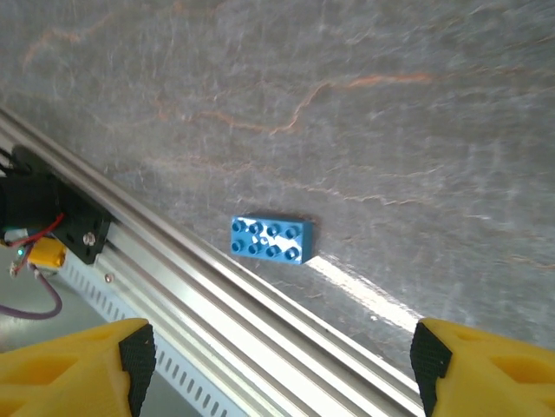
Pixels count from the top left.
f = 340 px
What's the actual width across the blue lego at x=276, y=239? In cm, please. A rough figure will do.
Something like 3 centimetres.

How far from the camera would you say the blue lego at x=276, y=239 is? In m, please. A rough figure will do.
Looks like 0.26 metres.

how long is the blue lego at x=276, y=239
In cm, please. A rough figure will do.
It's about 7 centimetres long.

